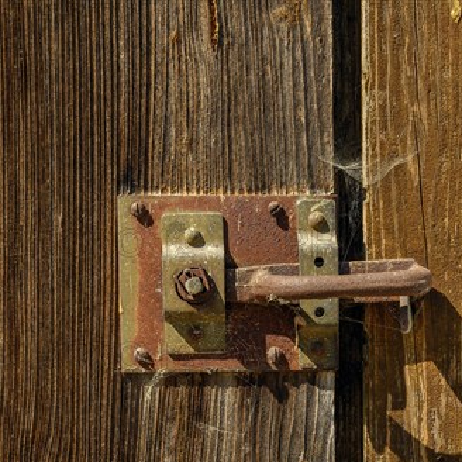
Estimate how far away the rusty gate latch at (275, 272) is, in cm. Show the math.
Endpoints: (117, 282), (432, 282)
Actual size ≈ 20.8 cm
Size in the image = 432 - 117 = 315 px
Focal length ≈ 2220 px
Depth = focal length * actual size / size in the image = 2220 * 20.8 / 315 = 146.6 cm
